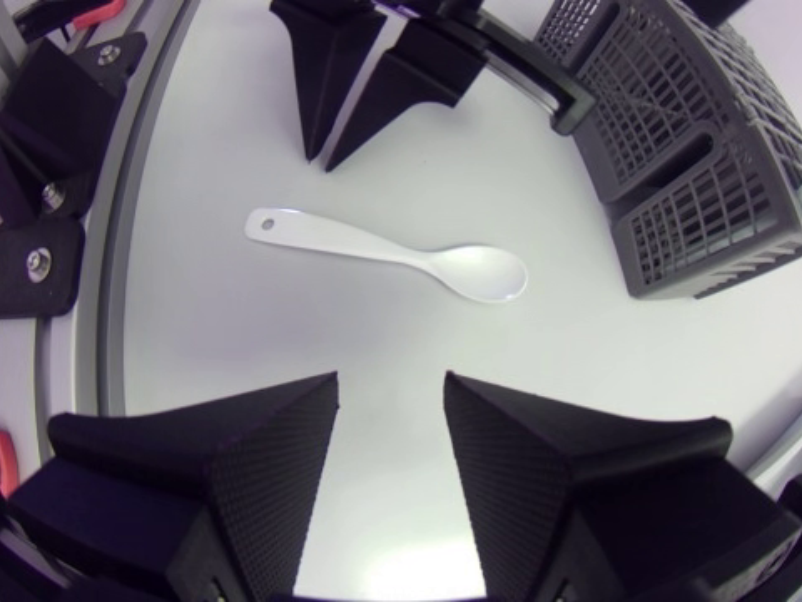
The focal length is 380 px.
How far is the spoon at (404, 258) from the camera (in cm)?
18.4
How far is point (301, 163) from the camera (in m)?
0.182
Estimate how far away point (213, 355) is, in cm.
14.8
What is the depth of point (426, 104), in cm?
20.8
